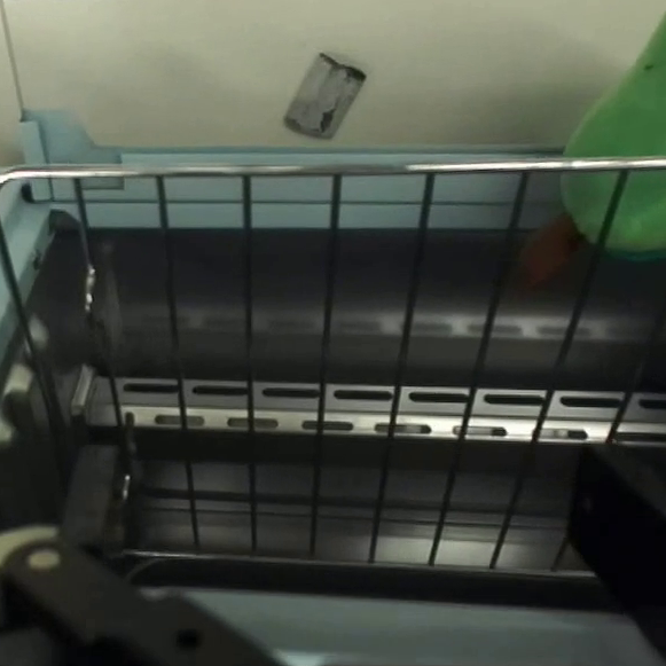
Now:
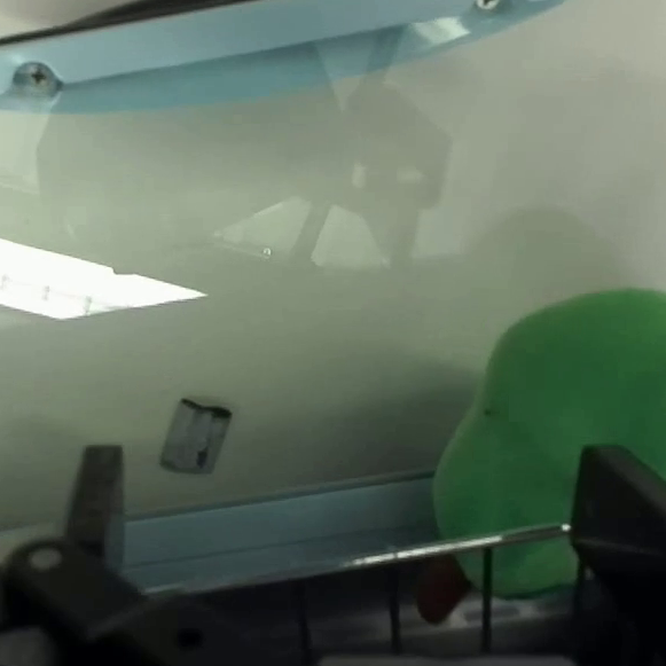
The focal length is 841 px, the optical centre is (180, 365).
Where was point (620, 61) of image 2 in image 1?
out of view
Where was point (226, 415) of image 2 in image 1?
[360, 77]
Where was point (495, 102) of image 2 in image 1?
out of view
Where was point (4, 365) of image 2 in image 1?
out of view
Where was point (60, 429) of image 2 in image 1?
[202, 68]
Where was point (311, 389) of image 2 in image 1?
[450, 61]
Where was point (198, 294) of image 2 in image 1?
out of view
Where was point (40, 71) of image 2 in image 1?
out of view
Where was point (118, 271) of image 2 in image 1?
out of view
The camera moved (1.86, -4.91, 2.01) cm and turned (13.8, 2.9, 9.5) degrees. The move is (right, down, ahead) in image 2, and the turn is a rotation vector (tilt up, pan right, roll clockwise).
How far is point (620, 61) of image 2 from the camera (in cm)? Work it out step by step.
In image 1: out of view, so can't triangulate
Depth ≈ 22.4 cm
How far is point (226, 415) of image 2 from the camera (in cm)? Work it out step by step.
In image 1: (360, 77)
Lens distortion: small
Without the rotation = (360, 77) rotated by (-13.8, -2.9, -9.5) degrees = (277, 270)
Shift in y = 270 − 415 = -145 px
Pixels from centre = 270 − 365 = -95 px
Depth = (focal length × move down − pixels from centre × move ahead) ÷ shift = (841 × (-4.91) − (-95) × 2.01) ÷ (-145) = (-4129.31 − (-190.95)) ÷ (-145) = -3938.36 ÷ (-145) = 27.2 cm
